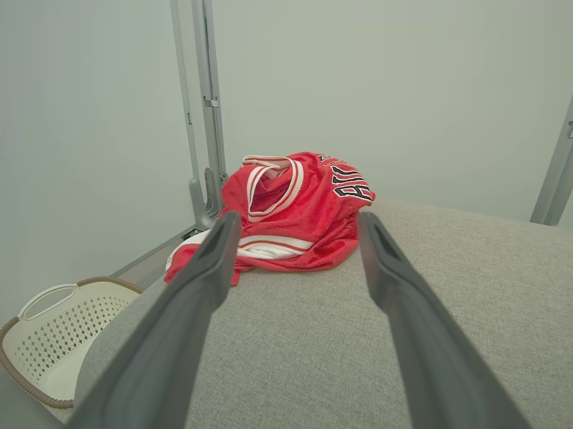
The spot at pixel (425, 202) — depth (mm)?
827 millimetres

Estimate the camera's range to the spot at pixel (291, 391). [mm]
244 millimetres

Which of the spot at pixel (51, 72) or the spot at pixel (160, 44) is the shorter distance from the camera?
the spot at pixel (51, 72)

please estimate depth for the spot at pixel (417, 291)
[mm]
74 millimetres

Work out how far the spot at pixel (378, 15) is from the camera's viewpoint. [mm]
695 millimetres

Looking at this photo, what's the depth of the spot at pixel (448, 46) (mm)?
660 millimetres

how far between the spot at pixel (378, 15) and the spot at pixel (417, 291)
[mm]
830 millimetres

